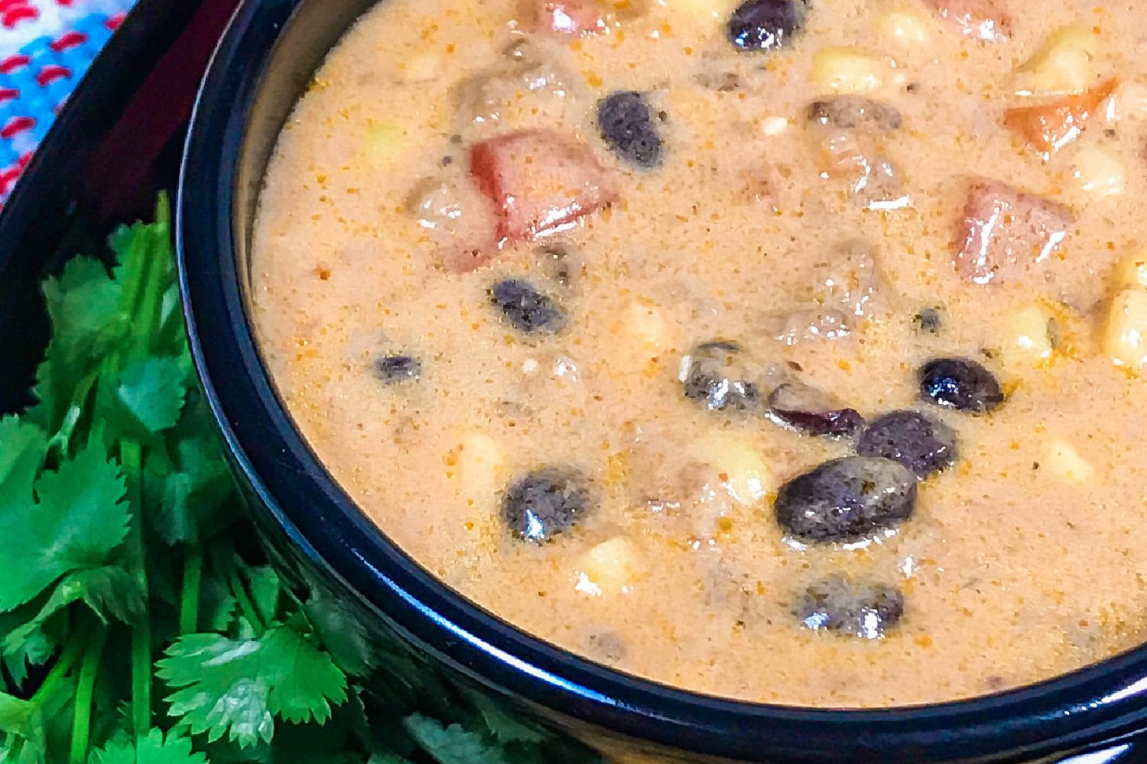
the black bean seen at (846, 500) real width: 0.8 cm
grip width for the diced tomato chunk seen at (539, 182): 1.1 cm
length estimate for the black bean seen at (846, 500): 1.3 cm
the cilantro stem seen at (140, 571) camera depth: 21.3 cm
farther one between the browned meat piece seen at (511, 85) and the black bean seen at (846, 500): the browned meat piece
